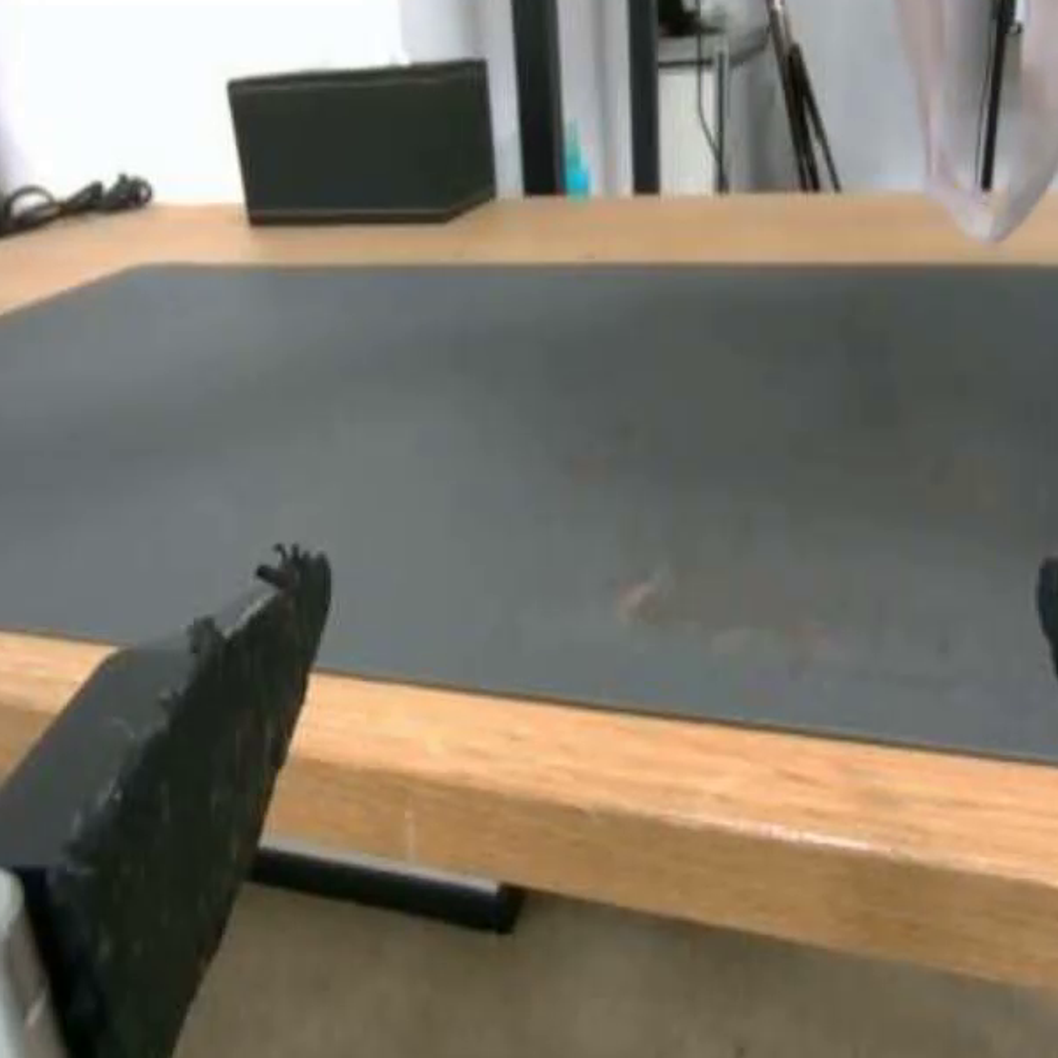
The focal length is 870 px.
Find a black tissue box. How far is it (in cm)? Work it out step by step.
Pixel: (367, 145)
Edges: (240, 157), (491, 137)
Span in pixels = √((491 − 240)² + (157 − 137)²) = 252 px
True span ≈ 22.2 cm
Depth = focal length × true span ÷ span in pixels = 870 × 22.2 ÷ 252 = 76.6 cm
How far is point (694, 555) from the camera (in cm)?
30.0
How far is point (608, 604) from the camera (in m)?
0.281
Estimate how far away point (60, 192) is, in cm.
97.4
